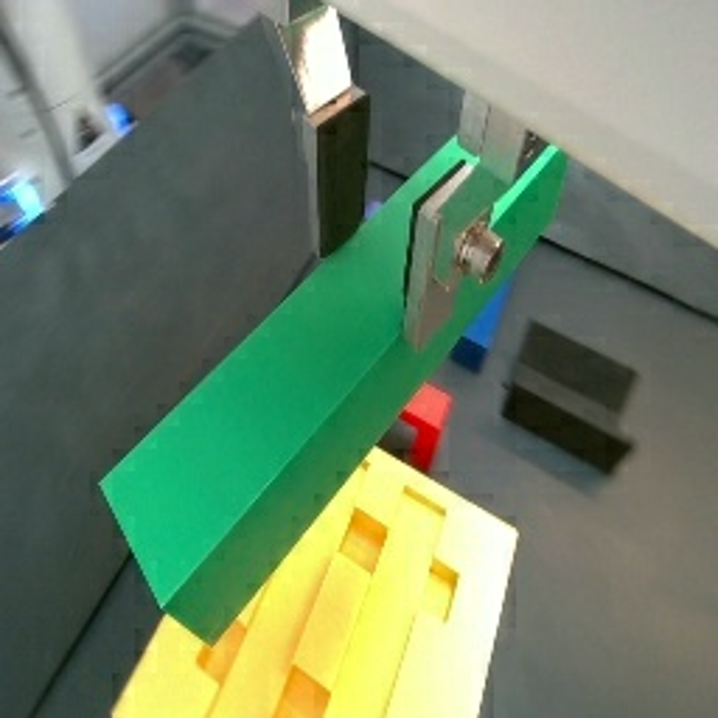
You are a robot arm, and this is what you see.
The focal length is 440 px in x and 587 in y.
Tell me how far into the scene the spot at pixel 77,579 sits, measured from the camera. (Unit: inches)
14.5
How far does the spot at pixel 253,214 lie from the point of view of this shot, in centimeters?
51.6
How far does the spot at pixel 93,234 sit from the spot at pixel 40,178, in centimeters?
18.1
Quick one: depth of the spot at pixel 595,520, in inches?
16.8
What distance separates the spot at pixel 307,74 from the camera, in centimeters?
14.0
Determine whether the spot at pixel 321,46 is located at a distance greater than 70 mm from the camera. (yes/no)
Yes.
